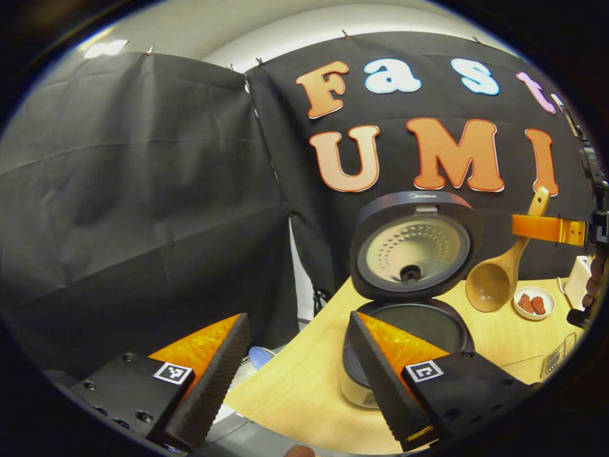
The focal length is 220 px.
(1) Pick the farther one: the point at column 219, row 237 or the point at column 244, row 80.
Solution: point at column 244, row 80
(2) Pick the farther one: the point at column 384, row 365 or the point at column 199, row 297.
Solution: point at column 199, row 297
(3) Pick the farther one: the point at column 416, row 354 or the point at column 120, row 221.
Solution: point at column 120, row 221
(4) Give me the depth of the point at column 409, row 353. (in cm) A rough figure will do. Leave out the unit.
Solution: 8
